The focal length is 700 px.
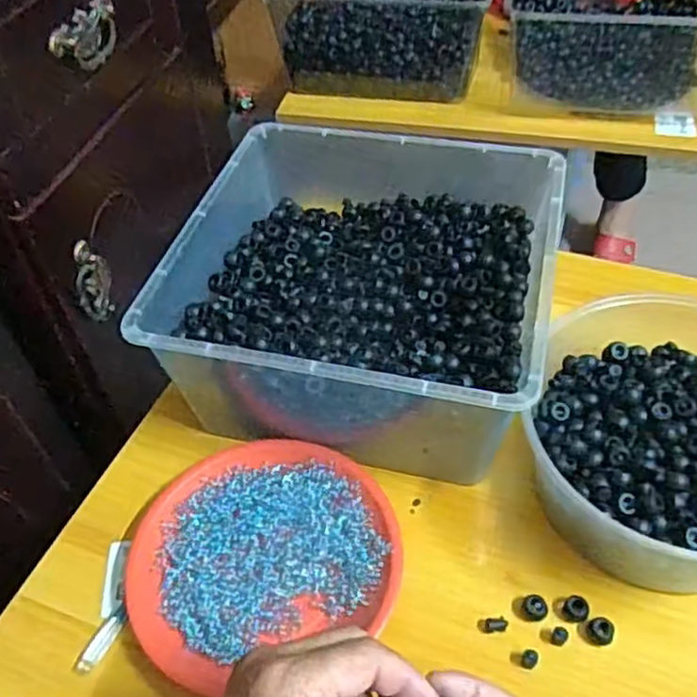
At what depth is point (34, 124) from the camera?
555 millimetres

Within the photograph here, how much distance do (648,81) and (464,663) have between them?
0.832 metres

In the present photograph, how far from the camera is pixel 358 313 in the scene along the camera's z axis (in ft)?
2.047

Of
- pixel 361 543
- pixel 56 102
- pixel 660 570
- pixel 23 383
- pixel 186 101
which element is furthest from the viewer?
pixel 186 101

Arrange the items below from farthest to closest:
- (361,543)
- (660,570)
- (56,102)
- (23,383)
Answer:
1. (23,383)
2. (56,102)
3. (361,543)
4. (660,570)

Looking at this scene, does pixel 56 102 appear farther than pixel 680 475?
Yes

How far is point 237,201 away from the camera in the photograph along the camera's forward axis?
2.145ft

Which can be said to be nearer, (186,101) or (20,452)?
(20,452)

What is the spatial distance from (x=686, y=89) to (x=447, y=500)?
718 mm

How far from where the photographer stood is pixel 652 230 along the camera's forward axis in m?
1.858

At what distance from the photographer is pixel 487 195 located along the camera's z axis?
667 mm

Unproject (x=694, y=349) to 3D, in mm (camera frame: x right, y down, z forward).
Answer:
(285, 1, 575)

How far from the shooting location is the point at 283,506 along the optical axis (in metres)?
0.540

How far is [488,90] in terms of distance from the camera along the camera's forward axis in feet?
3.240

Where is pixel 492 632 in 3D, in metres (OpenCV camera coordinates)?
(0.100, 0.198, 0.486)

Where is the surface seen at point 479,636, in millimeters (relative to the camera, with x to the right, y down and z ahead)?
(91, 200, 485)

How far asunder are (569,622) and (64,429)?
0.493m

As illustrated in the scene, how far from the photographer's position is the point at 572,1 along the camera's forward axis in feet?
3.503

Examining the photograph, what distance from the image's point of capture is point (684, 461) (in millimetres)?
499

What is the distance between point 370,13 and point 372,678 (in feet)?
3.139

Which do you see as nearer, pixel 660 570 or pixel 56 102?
pixel 660 570

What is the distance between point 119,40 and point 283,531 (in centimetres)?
45.7

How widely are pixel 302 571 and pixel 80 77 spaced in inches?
17.59
